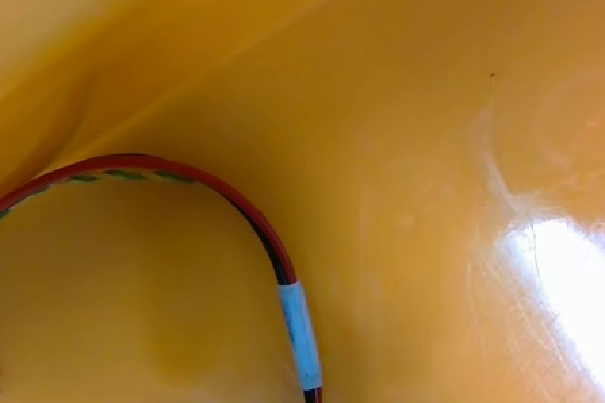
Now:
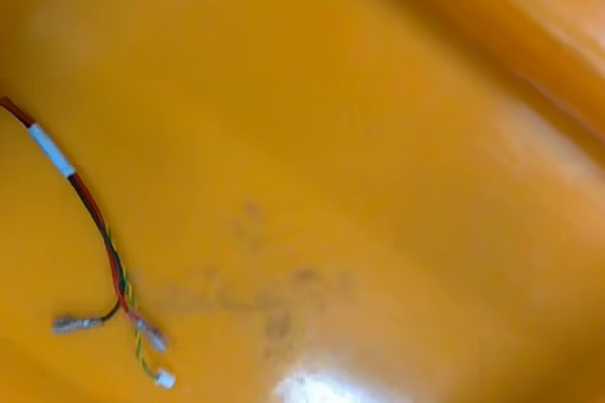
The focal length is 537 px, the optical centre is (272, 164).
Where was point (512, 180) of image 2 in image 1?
out of view
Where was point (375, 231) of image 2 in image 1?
out of view
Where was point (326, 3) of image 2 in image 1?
out of view
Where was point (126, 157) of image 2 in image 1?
[409, 385]
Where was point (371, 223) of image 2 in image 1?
out of view
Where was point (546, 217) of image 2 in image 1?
out of view
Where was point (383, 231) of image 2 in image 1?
out of view
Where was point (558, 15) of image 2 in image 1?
out of view
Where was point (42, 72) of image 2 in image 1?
[347, 201]
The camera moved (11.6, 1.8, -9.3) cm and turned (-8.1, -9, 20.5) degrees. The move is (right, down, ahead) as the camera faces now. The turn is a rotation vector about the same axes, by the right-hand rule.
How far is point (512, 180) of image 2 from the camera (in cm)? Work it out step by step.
In image 1: out of view, so can't triangulate
Depth ≈ 19.7 cm
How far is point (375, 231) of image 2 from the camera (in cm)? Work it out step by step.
In image 1: out of view, so can't triangulate
Depth ≈ 20.9 cm
